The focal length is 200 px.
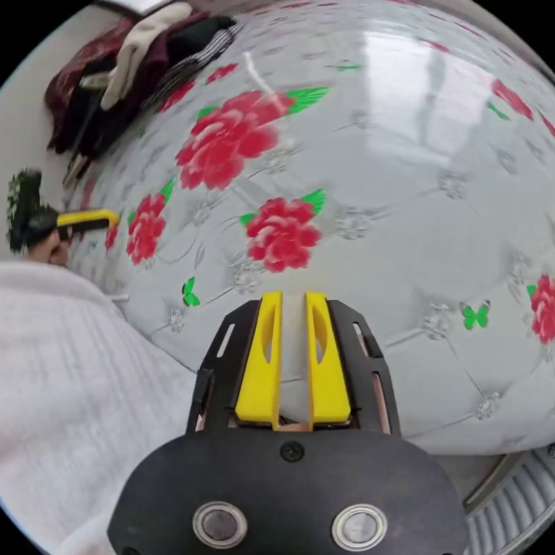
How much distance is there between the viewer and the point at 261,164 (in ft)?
0.693

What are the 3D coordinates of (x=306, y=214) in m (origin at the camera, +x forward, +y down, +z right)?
(0.180, -0.060, 0.027)

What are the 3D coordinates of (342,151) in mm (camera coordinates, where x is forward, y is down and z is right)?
(176, -133, 65)

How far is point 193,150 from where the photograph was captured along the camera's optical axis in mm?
266

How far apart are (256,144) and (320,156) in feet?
0.286

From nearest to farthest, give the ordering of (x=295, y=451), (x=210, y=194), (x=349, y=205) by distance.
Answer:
(x=295, y=451) → (x=349, y=205) → (x=210, y=194)

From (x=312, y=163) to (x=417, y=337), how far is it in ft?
0.629

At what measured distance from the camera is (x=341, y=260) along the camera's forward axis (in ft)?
0.530

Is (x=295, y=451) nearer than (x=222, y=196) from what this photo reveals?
Yes

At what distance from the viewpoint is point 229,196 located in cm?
22.3

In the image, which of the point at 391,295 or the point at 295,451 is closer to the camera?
the point at 295,451

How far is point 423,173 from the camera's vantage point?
14.2cm

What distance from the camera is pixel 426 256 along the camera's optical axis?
0.133 m

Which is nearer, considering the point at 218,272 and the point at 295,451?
the point at 295,451

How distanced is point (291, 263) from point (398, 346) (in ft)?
0.384

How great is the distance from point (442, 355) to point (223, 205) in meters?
0.269

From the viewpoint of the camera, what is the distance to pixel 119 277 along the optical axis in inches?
11.95

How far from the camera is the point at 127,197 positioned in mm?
340

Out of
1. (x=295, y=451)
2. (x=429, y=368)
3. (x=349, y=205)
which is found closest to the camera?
(x=295, y=451)

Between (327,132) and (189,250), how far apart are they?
0.214 m

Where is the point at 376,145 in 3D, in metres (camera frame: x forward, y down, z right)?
(0.162, -0.139, 0.098)

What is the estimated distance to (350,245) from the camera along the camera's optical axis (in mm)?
164
